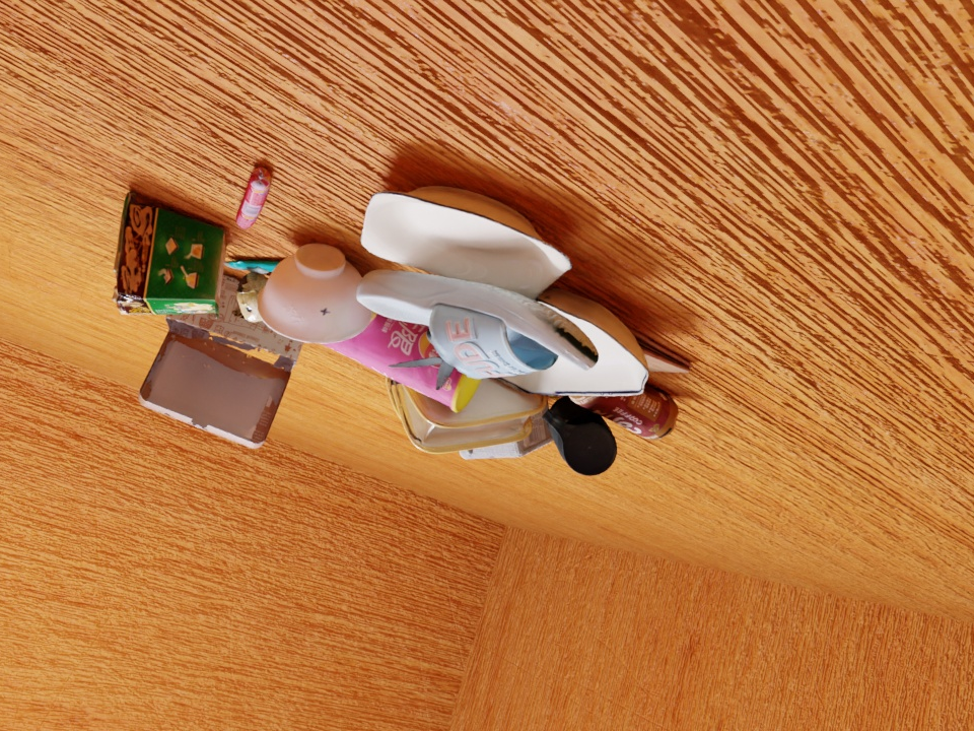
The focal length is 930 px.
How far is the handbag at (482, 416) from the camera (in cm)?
107.4
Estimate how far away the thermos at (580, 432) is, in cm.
112.5
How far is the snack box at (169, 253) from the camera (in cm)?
100.2
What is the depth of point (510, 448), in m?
1.232
